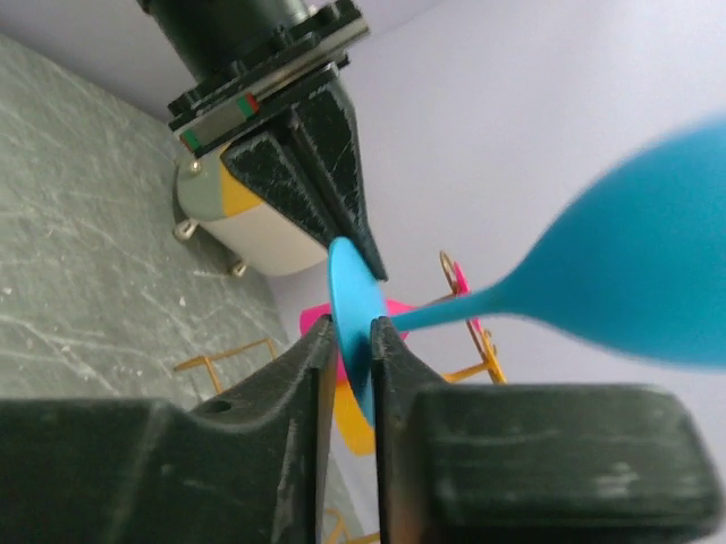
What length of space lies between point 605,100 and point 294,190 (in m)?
0.736

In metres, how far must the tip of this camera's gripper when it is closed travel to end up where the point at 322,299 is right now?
0.687

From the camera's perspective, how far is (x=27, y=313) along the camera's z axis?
377 mm

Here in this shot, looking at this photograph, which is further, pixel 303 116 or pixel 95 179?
pixel 95 179

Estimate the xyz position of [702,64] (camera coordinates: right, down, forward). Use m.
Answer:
(0.523, -0.324, 0.696)

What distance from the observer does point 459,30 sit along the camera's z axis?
788 mm

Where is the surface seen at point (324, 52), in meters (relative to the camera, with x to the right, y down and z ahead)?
(-0.017, -0.078, 0.159)

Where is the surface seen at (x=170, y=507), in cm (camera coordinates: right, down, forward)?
(-1.6, 1.9, 3.5)

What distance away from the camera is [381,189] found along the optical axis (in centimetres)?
81.3

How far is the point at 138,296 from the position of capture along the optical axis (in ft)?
1.678

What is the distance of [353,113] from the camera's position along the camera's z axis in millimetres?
166

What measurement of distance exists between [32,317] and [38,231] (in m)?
0.093

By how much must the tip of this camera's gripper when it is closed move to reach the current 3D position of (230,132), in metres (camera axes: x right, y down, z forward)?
(-0.048, -0.067, 0.013)

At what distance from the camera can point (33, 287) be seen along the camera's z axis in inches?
15.43

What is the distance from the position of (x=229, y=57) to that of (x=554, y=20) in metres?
0.770

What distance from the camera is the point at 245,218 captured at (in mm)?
591

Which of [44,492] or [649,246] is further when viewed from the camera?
[649,246]

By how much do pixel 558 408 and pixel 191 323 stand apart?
0.606 meters

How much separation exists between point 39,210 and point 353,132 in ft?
1.366

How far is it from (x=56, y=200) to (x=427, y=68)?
0.619 meters

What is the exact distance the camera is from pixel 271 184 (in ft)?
0.564

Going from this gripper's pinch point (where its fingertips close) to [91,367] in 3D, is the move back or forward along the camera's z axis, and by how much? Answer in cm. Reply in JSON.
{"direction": "forward", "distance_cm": 26.2}

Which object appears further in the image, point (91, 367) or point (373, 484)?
point (373, 484)

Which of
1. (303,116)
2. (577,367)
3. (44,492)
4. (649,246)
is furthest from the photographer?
(577,367)

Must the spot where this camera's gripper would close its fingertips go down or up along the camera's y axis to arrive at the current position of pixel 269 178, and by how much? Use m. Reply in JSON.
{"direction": "up", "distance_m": 0.051}

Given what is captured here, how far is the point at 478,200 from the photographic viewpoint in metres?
0.771

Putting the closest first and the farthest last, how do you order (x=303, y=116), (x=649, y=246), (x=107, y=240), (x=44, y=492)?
(x=44, y=492), (x=649, y=246), (x=303, y=116), (x=107, y=240)
